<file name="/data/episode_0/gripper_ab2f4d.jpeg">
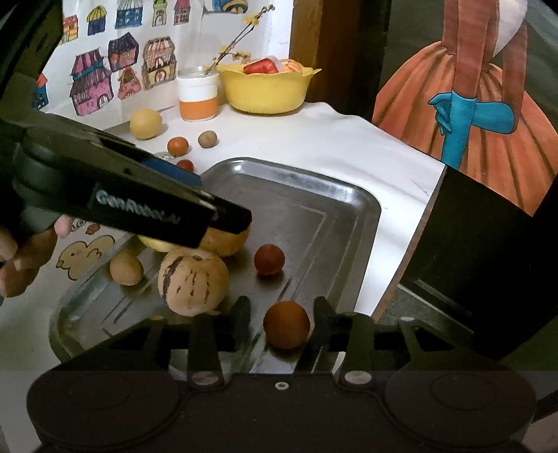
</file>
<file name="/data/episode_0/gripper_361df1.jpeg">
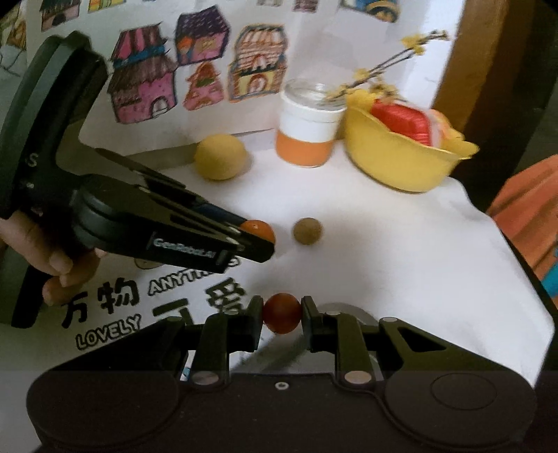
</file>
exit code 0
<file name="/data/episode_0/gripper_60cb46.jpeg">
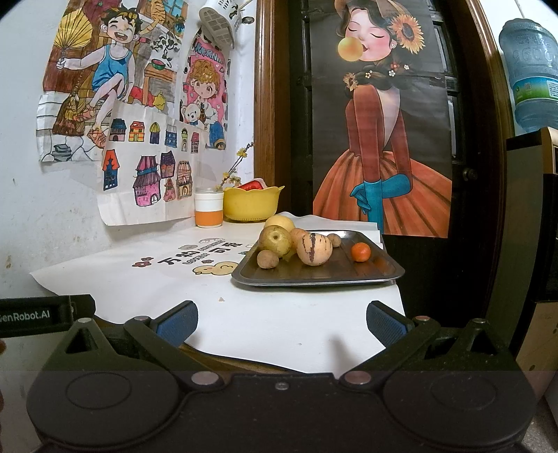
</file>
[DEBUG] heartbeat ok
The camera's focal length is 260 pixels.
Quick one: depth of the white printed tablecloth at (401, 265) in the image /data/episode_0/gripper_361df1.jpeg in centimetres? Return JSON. {"result_cm": 26.5}
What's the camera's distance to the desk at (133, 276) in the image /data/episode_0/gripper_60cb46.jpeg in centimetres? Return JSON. {"result_cm": 31.9}
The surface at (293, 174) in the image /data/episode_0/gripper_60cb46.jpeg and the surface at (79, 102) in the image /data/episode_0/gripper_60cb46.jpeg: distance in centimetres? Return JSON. {"result_cm": 90.6}
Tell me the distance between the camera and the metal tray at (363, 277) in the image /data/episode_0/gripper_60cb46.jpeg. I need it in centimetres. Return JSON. {"result_cm": 28.6}
